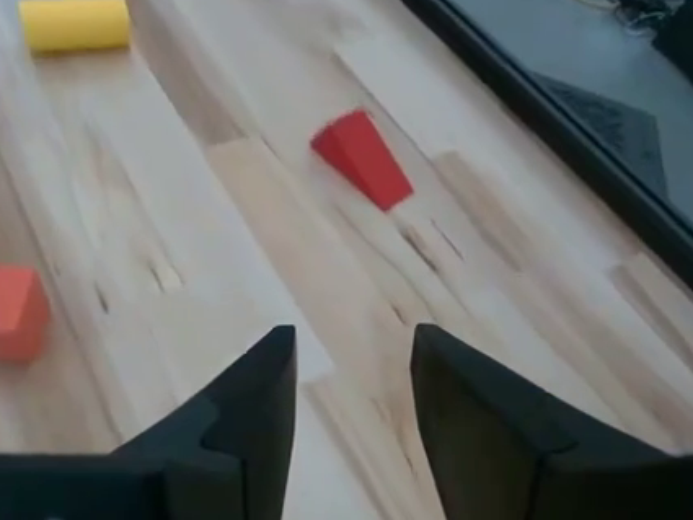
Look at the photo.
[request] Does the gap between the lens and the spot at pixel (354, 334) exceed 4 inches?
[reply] yes
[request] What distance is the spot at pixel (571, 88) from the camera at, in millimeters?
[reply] approximately 963 millimeters
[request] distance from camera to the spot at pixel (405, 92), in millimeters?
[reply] approximately 376 millimeters
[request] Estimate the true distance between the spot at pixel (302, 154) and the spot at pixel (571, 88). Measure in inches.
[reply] approximately 31.8 inches
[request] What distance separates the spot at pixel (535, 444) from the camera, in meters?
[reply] approximately 0.062 meters
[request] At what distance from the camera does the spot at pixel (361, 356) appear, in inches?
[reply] approximately 9.9 inches
